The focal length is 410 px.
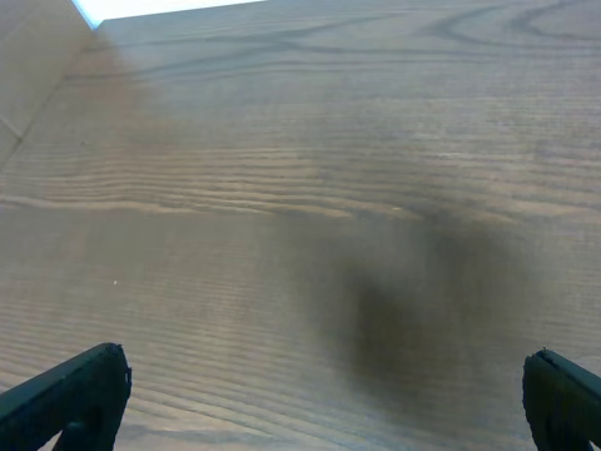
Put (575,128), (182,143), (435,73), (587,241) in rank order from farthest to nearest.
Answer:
(182,143)
(435,73)
(575,128)
(587,241)

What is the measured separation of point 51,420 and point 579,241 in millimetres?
337

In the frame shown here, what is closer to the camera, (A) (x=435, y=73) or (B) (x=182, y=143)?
(A) (x=435, y=73)

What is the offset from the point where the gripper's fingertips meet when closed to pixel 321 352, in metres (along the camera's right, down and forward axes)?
(0.010, 0.062, 0.210)

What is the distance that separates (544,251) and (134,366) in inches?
13.33

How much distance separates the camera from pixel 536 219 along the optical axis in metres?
0.311

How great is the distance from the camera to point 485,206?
328mm

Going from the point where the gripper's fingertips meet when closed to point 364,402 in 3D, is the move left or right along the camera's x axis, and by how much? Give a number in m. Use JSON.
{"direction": "right", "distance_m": 0.039}

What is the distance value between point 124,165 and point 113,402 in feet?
1.393

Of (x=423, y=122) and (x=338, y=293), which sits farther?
(x=423, y=122)

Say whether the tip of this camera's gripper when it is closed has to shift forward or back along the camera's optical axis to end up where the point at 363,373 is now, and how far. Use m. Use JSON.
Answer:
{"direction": "forward", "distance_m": 0.194}

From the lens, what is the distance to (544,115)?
0.357 metres

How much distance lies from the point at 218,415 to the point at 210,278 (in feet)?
0.371

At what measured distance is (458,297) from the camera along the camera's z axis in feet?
0.975

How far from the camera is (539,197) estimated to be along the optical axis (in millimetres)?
319

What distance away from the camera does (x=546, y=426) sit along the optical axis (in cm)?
8.3

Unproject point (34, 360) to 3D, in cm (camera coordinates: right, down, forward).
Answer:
(-23.4, 11.9, 37.2)

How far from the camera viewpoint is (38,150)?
53.3 centimetres

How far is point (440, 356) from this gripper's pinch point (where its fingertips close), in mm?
216

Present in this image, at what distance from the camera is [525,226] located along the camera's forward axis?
1.020ft

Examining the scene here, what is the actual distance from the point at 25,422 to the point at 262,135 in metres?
0.393

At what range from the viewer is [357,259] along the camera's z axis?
13.21 inches

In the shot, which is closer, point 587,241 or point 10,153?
point 587,241

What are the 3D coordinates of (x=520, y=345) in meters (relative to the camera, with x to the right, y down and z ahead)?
(0.152, 0.083, 0.270)

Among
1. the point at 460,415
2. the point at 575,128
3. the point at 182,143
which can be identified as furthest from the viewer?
the point at 182,143

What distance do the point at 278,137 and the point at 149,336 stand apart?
22.9cm

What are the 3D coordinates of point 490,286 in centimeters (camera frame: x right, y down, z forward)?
(14.2, 4.6, 29.5)
